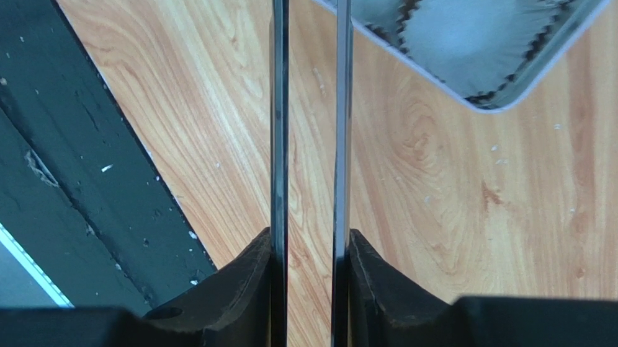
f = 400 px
Measured in 3D, the distance from point (312, 261) to point (126, 96) is 6.6 inches.
In the real scene, point (270, 134) and point (453, 243) are separated by 6.2 inches, point to point.
In the real scene, point (308, 218) and point (602, 42) are separated by 8.1 inches, point to point.
From the viewpoint, point (312, 261) is farther than point (270, 134) by approximately 1.8 inches.
